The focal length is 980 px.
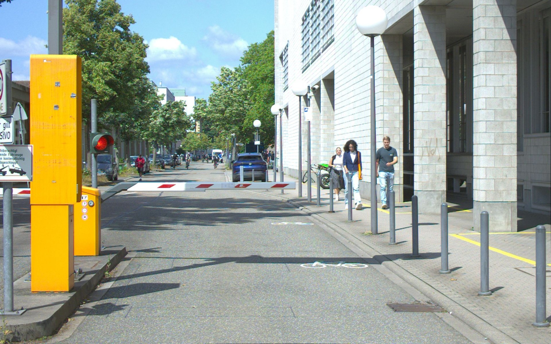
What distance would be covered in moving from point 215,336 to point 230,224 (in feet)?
39.5

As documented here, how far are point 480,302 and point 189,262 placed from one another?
16.0ft

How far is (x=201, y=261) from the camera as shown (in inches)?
533

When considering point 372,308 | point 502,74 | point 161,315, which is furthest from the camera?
point 502,74

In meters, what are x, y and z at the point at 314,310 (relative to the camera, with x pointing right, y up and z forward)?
(0.39, -1.35, 9.44)

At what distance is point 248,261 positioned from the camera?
13602 mm

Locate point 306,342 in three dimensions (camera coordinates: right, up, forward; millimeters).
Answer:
(261, -1394, 7929)

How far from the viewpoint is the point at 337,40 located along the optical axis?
138 feet

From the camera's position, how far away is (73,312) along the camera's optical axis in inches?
338

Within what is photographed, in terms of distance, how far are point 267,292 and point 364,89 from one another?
2272 centimetres

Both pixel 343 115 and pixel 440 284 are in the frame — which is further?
pixel 343 115

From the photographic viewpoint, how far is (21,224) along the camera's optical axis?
20296 mm

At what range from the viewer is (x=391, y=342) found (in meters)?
7.93

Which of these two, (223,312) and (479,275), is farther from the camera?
(479,275)

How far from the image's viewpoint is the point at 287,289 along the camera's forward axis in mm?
10924

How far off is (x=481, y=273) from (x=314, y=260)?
2675 mm

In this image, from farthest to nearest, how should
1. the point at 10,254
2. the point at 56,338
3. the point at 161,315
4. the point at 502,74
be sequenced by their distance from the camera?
the point at 502,74, the point at 10,254, the point at 161,315, the point at 56,338

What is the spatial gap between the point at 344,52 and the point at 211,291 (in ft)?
94.5

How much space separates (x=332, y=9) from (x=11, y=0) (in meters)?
20.7

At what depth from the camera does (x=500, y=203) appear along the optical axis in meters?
17.0

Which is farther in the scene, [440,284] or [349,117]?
[349,117]

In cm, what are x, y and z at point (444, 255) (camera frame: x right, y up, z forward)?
(243, -123, 1394)

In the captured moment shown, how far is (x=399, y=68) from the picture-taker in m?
27.7
